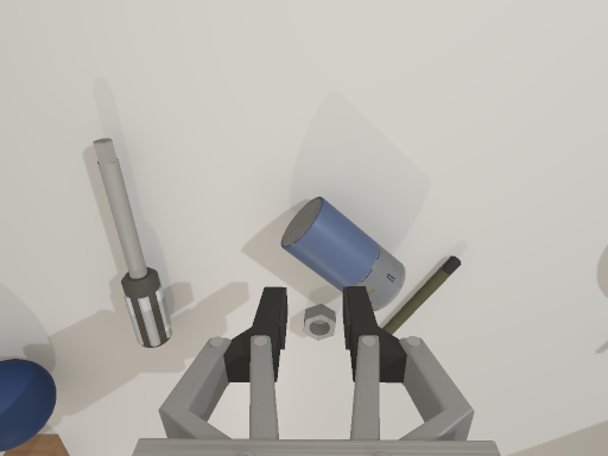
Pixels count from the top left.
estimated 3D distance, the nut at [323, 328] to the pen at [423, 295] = 66 mm
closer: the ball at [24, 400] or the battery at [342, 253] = The battery
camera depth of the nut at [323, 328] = 255 mm
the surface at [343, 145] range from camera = 199 mm
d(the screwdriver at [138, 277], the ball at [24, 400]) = 117 mm
